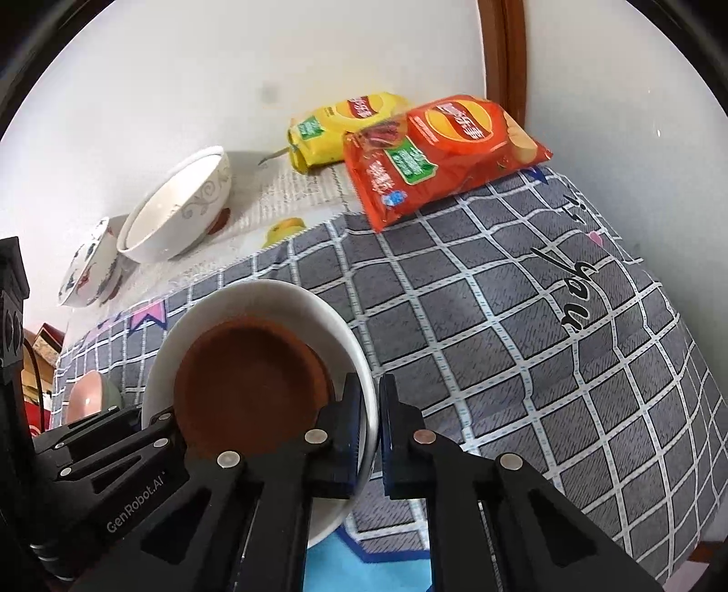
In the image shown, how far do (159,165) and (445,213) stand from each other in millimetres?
447

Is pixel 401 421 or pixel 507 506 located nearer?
pixel 507 506

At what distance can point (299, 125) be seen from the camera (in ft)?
0.918

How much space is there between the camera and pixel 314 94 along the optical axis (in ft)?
1.049

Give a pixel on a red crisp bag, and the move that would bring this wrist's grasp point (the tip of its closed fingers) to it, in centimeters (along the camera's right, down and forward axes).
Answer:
(437,155), offset (5.6, -16.7, 7.6)

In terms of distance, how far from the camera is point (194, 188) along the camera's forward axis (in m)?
0.343

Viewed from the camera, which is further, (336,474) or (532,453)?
(532,453)

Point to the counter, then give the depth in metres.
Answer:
(523, 319), 0.162 metres

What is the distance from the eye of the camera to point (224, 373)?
113 millimetres

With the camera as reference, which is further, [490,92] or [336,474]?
[490,92]

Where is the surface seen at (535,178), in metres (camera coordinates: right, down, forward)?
(0.173, -0.137, 0.231)

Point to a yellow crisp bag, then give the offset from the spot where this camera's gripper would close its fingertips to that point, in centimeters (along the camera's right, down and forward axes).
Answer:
(337, 126), offset (-3.8, -25.2, 14.7)

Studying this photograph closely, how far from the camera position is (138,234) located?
295 millimetres

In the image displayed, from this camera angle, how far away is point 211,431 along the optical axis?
0.102m

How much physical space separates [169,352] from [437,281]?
17.7 centimetres

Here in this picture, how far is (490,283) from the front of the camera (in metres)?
0.184

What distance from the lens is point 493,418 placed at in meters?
0.148

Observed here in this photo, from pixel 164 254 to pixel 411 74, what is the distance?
437 mm

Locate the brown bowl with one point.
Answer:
[250,386]

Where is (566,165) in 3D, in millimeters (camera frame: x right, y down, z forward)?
(313, -230, 318)

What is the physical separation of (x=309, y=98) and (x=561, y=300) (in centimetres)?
41.5
